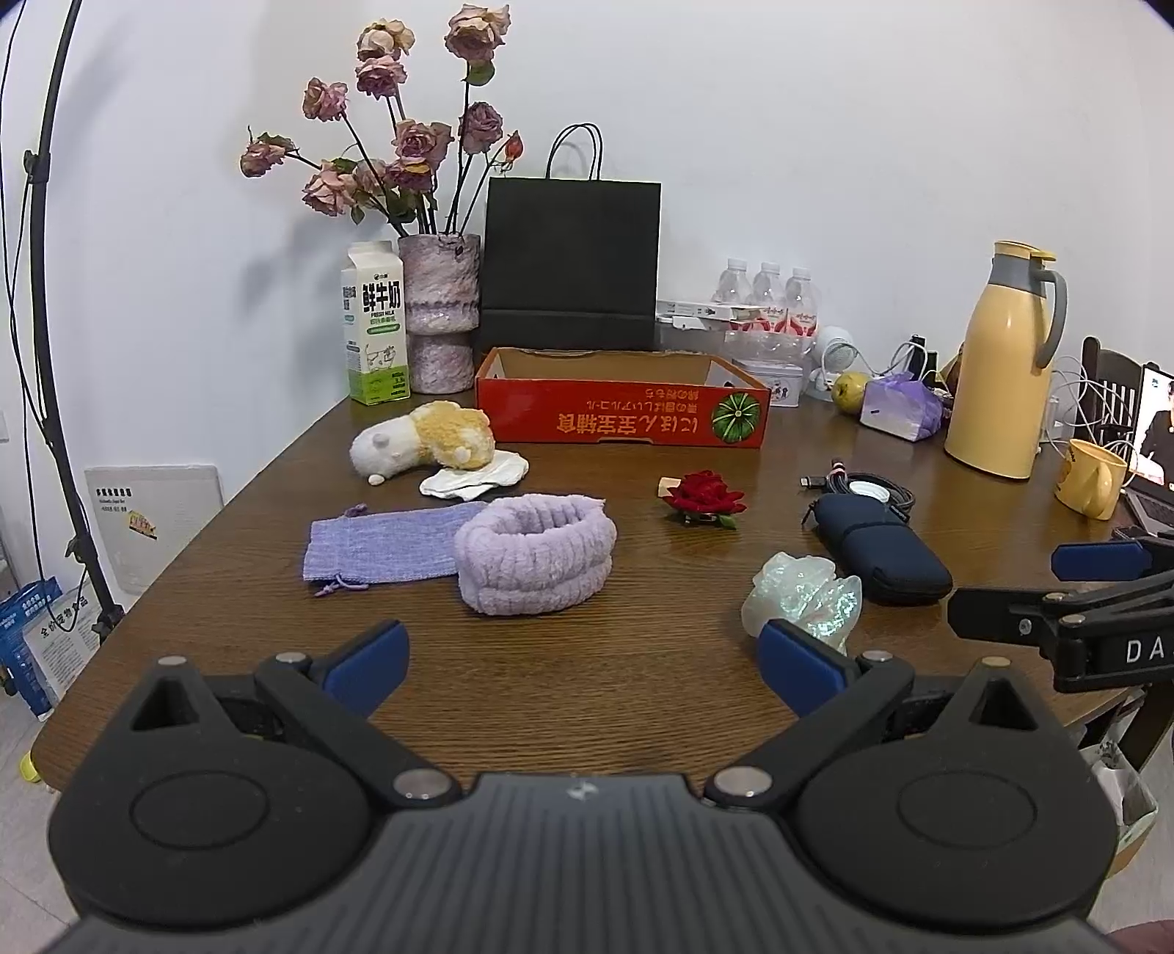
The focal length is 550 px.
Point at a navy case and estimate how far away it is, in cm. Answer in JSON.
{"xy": [880, 547], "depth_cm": 34.1}
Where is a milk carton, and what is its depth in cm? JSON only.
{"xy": [376, 323], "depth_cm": 69.4}
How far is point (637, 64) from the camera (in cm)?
70.1
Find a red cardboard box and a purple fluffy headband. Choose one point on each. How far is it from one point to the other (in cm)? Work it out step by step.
Red cardboard box: at (624, 419), depth ≈ 58.5 cm
Purple fluffy headband: at (535, 551), depth ≈ 28.5 cm
Gap in the image plane ≈ 12.7 cm
Depth gap = 58.5 - 28.5 = 30.0 cm
Distance = sqrt(gap in the image plane^2 + depth gap^2) = sqrt(12.7^2 + 30.0^2) = 32.6 cm
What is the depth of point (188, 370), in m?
0.83
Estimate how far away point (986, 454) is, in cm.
57.2
